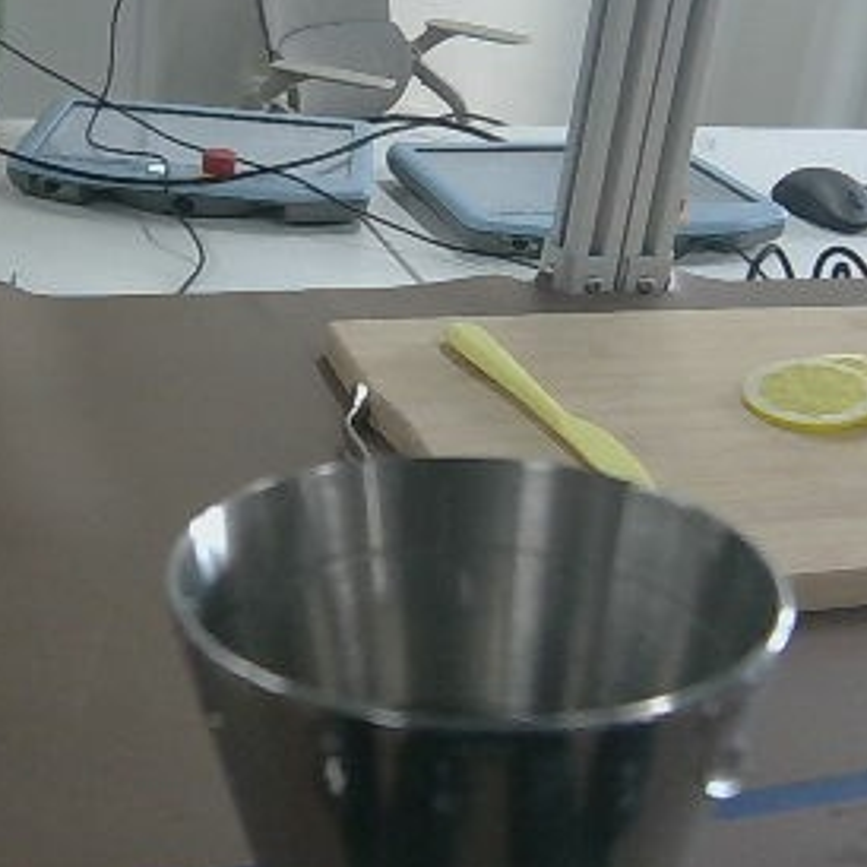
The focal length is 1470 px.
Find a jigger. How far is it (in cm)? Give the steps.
Position in the image: (409, 783)
Edge pixels: (219, 746), (735, 746)
Span in pixels = 735 - 219 = 516 px
Real span ~ 6.9 cm
Depth = focal length * real span / span in pixels = 1470 * 6.9 / 516 = 19.7 cm
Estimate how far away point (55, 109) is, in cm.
132.1
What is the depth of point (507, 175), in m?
1.27
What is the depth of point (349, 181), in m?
1.21
